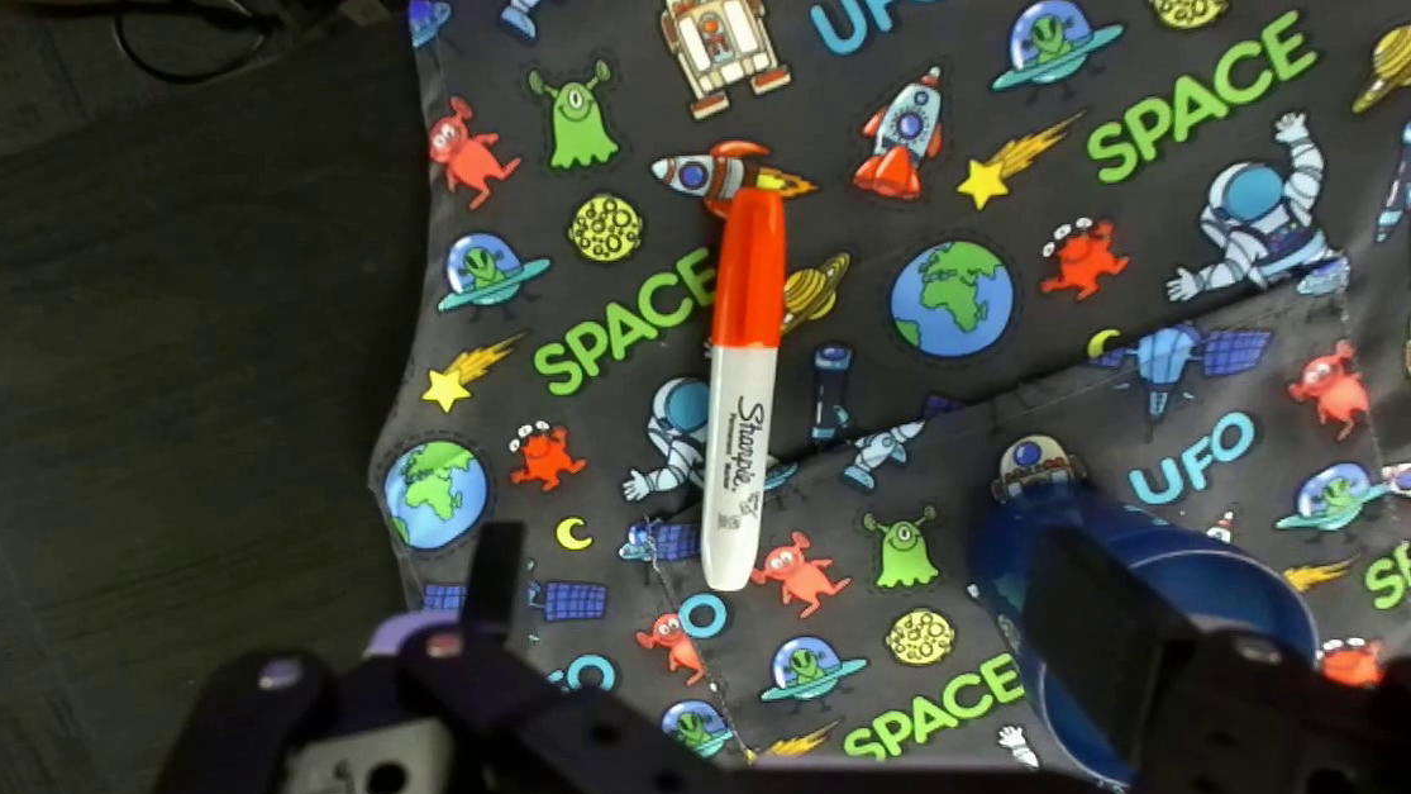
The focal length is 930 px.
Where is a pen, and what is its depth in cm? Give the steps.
Pixel: (749, 283)
Opposite edges: (724, 590), (759, 190)
Size in pixels = √((759 − 724)² + (590 − 190)²) = 402 px
Actual size ≈ 13.7 cm
Depth = focal length × actual size / size in pixels = 930 × 13.7 / 402 = 31.7 cm
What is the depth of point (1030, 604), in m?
0.161
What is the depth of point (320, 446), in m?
0.336
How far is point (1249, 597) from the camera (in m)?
0.266
